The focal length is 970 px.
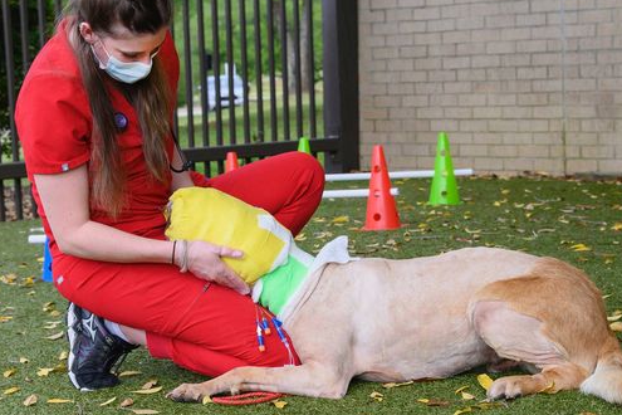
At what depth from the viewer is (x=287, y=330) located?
10.9 feet

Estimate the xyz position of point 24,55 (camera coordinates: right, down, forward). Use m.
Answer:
(-2.45, -1.29, 8.25)

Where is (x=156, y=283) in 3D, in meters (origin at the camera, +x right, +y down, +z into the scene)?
(-0.54, 0.27, 3.38)

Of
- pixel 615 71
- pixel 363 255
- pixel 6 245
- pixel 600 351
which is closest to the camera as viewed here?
pixel 600 351

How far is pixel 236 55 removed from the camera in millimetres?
36679

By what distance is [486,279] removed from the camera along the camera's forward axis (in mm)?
3228

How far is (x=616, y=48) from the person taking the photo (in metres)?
9.28

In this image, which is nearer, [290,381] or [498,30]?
[290,381]

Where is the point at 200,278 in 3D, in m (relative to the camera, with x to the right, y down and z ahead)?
(-0.39, 0.25, 3.40)

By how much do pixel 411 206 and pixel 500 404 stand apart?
471 centimetres

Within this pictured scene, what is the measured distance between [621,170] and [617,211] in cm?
242

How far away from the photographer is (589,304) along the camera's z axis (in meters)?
3.16

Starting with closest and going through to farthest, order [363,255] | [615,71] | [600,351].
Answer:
[600,351]
[363,255]
[615,71]

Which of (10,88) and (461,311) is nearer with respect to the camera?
(461,311)

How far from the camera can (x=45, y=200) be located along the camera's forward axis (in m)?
3.28

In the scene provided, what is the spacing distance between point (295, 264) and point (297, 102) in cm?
671

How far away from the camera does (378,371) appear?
10.8 feet

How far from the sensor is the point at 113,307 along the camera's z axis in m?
3.40

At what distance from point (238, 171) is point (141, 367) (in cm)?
88

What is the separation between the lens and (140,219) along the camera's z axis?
139 inches

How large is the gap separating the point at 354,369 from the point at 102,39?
1.39 m

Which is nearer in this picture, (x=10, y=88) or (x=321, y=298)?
(x=321, y=298)

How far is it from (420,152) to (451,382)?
719cm
